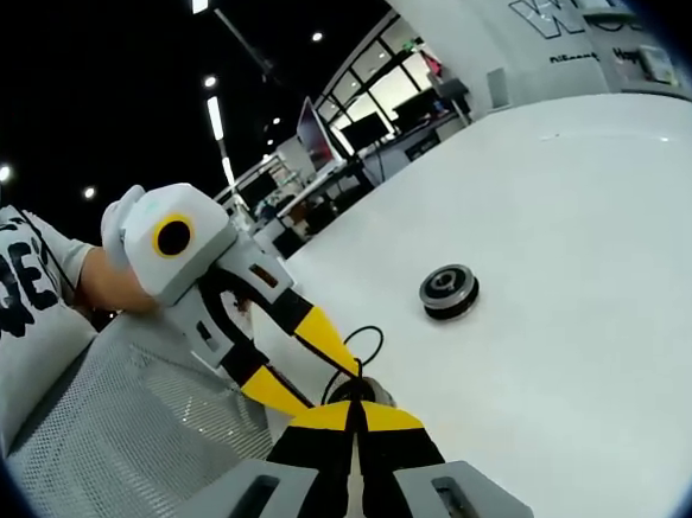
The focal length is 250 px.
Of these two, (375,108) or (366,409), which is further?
(375,108)

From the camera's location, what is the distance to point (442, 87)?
5.997ft

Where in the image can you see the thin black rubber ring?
[361, 344]

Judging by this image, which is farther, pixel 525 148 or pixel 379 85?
pixel 379 85

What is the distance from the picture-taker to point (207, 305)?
153 mm

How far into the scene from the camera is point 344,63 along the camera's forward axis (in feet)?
10.37

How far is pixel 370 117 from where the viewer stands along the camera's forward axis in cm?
248.8

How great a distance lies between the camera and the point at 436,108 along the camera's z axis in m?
2.11

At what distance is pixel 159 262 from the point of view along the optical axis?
126mm

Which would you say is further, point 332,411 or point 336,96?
point 336,96

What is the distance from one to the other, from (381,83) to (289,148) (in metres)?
2.40

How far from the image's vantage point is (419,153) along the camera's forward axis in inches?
77.15

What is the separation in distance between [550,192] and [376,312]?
22.5 centimetres

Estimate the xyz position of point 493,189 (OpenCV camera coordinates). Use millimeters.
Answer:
(189, -95, 276)

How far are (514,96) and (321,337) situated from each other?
7.356 feet

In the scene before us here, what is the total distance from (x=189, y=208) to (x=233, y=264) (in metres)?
0.05

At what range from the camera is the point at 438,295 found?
159 millimetres

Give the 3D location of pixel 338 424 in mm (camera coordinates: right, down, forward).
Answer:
(-3, 59, 75)
